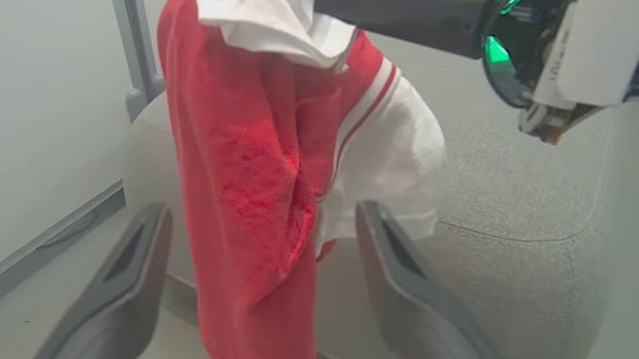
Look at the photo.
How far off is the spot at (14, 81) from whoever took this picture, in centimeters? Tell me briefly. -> That's 65.8 cm.
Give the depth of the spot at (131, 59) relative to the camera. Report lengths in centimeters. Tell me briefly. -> It's about 85.3 cm away.
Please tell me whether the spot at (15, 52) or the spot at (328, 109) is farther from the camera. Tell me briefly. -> It would be the spot at (15, 52).
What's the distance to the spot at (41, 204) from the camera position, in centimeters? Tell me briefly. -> Roughly 75.7 cm.
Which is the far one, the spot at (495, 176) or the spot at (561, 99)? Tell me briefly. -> The spot at (495, 176), I'd say.
